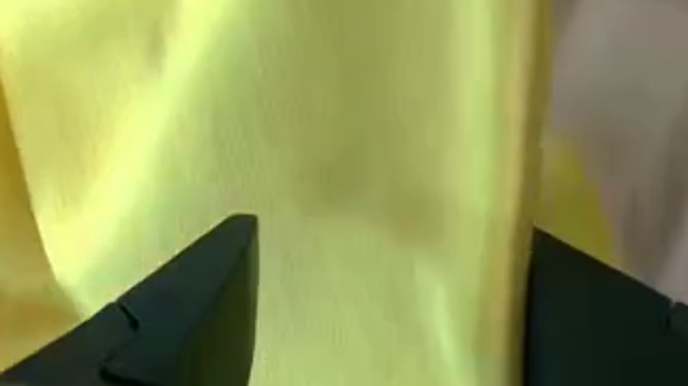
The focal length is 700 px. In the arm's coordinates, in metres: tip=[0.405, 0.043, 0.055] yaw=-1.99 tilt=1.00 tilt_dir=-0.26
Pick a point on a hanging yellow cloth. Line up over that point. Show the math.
Hanging yellow cloth: pixel (356, 166)
Going straight down, the gripper lands at: (430, 373)
Offset right in the image: about -0.007 m
Offset up in the image: about 0.029 m
Image right, in the arm's axes = (cos(yaw), sin(yaw)) = (cos(-1.99), sin(-1.99)) = (-0.407, -0.913)
Image up, in the arm's axes = (-sin(yaw), cos(yaw)) = (0.913, -0.407)
Move = offset right * image right + offset up * image up = -0.007 * (-0.407, -0.913) + 0.029 * (0.913, -0.407) = (0.029, -0.005) m
Goal = tip + move = (0.405, 0.043) + (0.029, -0.005) = (0.434, 0.038) m
Length of the move = sqrt(0.029^2 + (-0.005)^2) = 0.029 m
Already lined up (within 0.02 m)? 0.029 >= 0.02, so no
